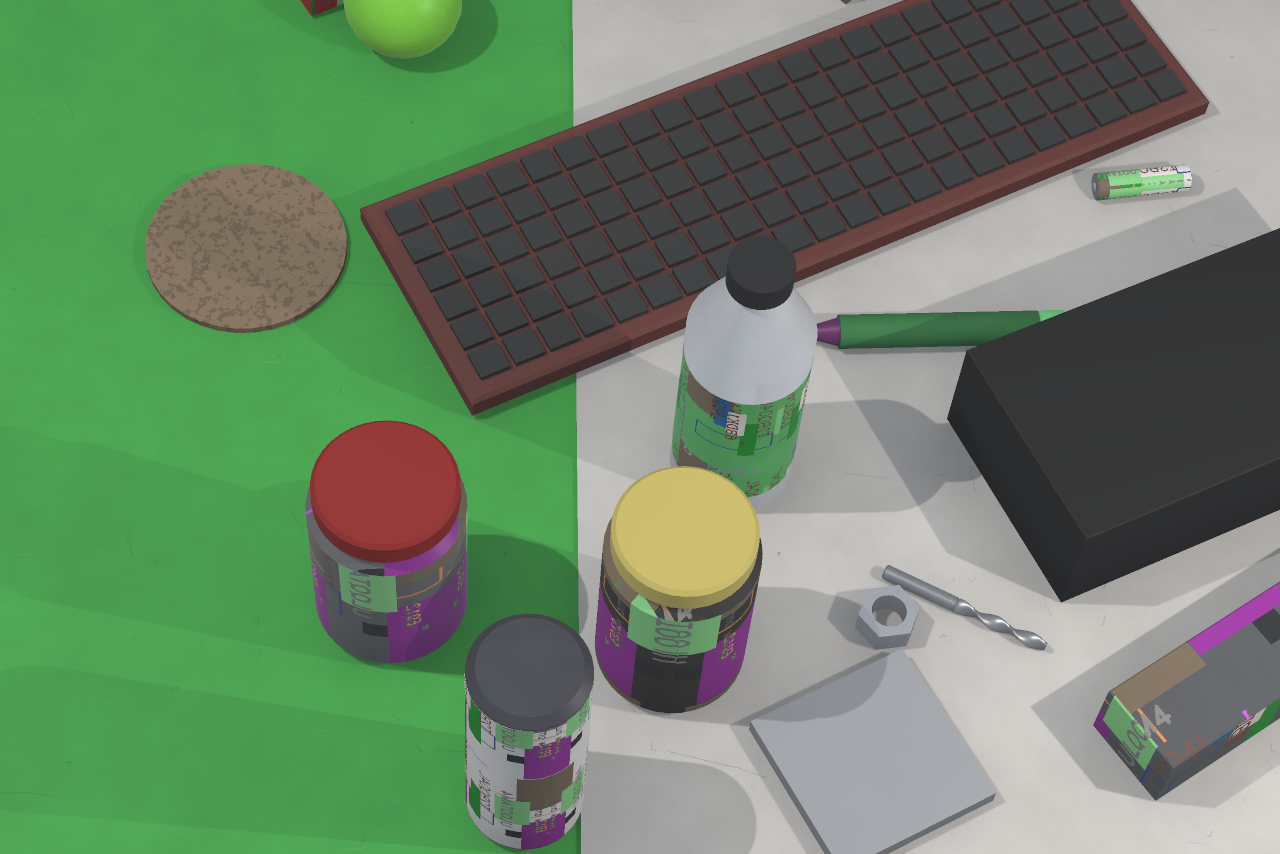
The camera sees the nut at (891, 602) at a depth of 1.27 metres.
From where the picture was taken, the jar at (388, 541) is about 1.15 metres away.
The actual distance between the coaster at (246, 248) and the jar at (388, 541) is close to 0.26 metres.
